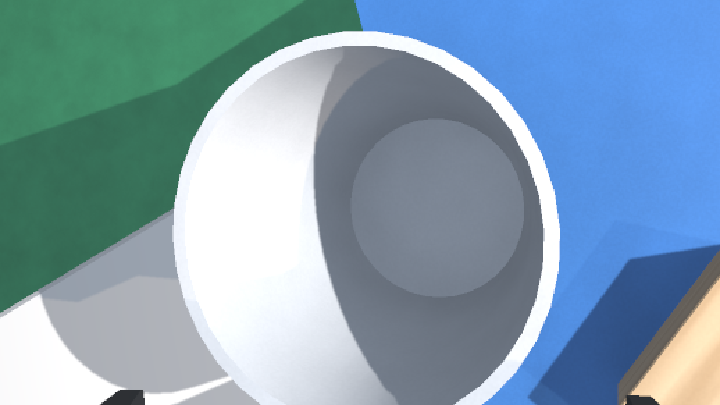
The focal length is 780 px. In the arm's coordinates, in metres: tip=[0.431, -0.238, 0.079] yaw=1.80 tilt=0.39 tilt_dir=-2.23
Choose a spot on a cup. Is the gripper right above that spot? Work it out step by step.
Cup: at (366, 235)
Spot straight below the gripper: (456, 324)
Error right in the image ≈ -0.033 m
Error up in the image ≈ 0.019 m
Image right, in the arm's axes = (cos(yaw), sin(yaw)) = (cos(1.80), sin(1.80)) = (-0.227, 0.974)
Image up, in the arm's axes = (-sin(yaw), cos(yaw)) = (-0.974, -0.227)
Move = error right × image right + error up × image up = -0.033 × (-0.227, 0.974) + 0.019 × (-0.974, -0.227) = (-0.011, -0.036) m
Goal = tip + move = (0.431, -0.238) + (-0.011, -0.036) = (0.420, -0.274) m
Distance to move = √((-0.011)² + (-0.036)²) = 0.038 m
Lined up (within 0.02 m)? 0.038 ≥ 0.02, so no
